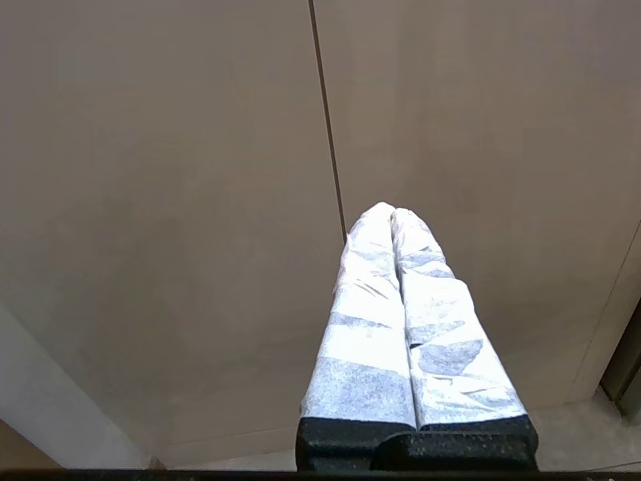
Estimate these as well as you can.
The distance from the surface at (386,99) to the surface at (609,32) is 10.3 in.
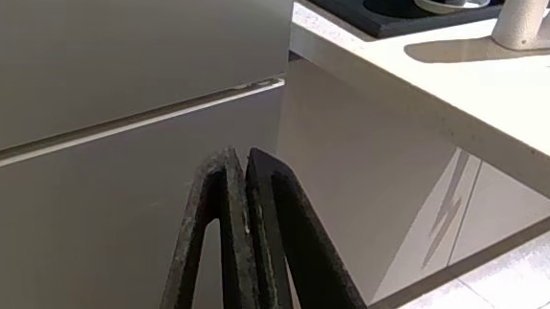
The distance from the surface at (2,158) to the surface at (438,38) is 21.6 in.
